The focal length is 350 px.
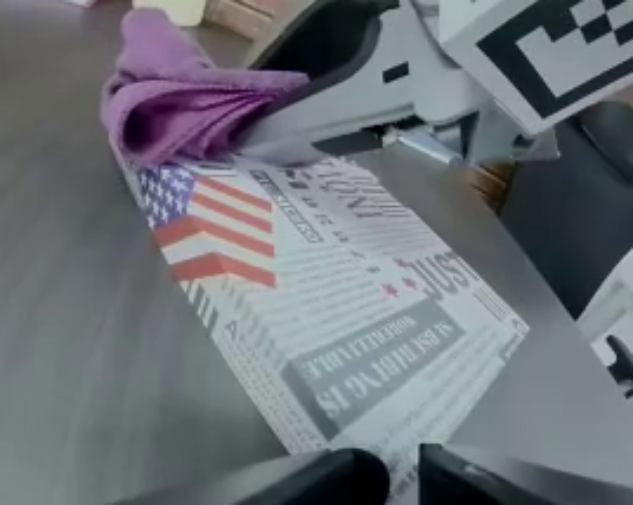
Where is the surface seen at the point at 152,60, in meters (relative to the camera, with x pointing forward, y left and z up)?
(0.150, 0.076, 0.087)

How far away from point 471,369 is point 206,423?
0.11 meters

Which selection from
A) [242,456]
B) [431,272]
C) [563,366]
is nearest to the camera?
[242,456]

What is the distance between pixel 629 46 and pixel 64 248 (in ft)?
0.72

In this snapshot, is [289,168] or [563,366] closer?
[289,168]

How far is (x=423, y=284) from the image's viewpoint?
0.19m

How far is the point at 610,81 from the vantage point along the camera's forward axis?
0.09 metres

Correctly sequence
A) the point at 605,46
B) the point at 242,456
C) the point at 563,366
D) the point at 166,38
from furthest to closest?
the point at 563,366
the point at 166,38
the point at 242,456
the point at 605,46

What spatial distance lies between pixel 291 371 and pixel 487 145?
4.48 inches

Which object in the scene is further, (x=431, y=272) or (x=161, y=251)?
(x=431, y=272)

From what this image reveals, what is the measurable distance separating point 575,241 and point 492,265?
66.0 centimetres

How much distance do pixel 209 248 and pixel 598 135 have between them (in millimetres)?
958

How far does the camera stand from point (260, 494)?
0.219 feet

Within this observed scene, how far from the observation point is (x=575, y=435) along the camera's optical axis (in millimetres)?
193

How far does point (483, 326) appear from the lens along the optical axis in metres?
0.18

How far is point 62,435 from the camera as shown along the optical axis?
0.301 feet

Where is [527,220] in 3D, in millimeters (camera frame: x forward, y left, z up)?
(784, -518, 86)

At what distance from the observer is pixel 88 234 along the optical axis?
0.507ft

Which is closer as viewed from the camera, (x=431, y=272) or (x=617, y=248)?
(x=431, y=272)

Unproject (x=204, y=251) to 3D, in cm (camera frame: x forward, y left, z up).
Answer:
(14.2, 4.5, 0.1)

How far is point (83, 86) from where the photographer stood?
256 mm

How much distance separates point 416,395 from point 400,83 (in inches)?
4.68

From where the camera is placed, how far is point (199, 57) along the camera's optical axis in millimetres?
157
